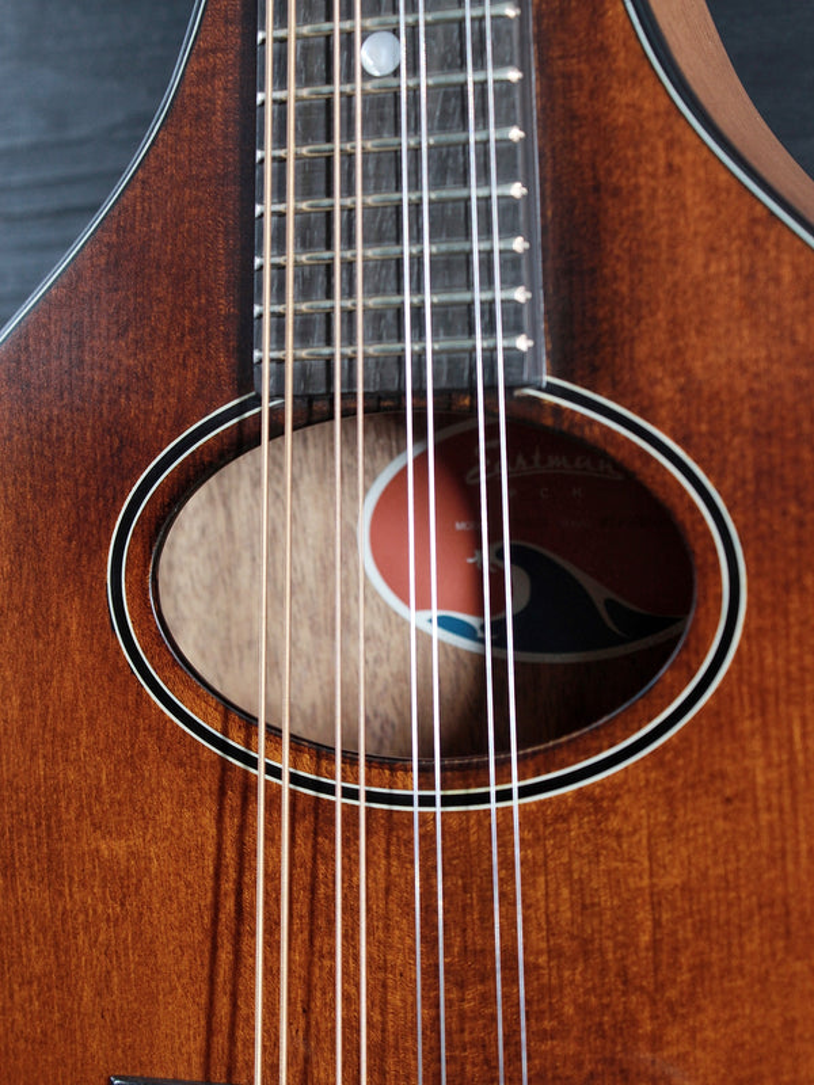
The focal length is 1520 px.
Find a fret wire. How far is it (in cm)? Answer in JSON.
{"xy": [398, 347], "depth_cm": 23.6}
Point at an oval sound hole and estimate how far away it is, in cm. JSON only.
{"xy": [556, 586], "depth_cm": 26.9}
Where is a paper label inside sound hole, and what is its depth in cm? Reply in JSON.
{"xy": [554, 547], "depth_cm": 26.9}
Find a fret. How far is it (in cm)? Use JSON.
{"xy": [399, 251], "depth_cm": 23.7}
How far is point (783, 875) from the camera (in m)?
0.221
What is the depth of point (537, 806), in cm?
22.8
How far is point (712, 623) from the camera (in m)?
0.225
